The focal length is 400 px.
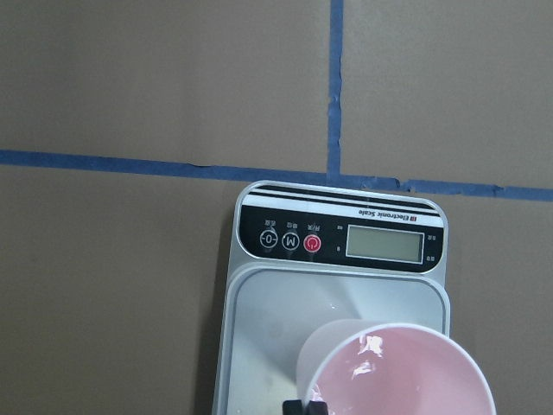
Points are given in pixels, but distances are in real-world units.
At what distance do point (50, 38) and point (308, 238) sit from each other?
0.733 ft

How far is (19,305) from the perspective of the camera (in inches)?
10.29

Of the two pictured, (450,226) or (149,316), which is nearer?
(149,316)

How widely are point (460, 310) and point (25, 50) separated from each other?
36.0 centimetres

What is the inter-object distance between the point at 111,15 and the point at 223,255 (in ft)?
0.609

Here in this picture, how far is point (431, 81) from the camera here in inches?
12.14

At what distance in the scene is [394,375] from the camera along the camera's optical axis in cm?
23.0

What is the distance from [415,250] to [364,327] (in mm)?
101

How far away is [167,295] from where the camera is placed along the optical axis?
0.273 m

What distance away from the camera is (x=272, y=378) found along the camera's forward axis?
24.5cm

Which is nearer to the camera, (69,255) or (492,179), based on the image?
(69,255)

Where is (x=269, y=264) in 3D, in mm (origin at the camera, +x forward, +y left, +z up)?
(255, 5, -35)

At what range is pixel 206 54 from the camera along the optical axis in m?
0.288

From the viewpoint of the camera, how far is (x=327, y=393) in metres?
0.235

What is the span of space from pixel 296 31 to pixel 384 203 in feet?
0.466

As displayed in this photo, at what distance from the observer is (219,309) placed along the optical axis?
277 mm

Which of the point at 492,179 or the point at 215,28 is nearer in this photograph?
the point at 215,28

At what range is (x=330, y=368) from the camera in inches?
9.30

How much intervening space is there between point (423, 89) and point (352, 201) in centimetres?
11.1

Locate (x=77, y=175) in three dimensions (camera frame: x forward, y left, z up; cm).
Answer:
(27.1, 13.5, 2.3)

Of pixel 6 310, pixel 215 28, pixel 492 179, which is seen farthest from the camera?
pixel 492 179

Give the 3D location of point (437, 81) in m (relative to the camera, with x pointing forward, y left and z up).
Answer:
(0.309, -0.124, 0.099)

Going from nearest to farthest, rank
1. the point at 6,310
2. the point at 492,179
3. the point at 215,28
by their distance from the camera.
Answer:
the point at 6,310
the point at 215,28
the point at 492,179
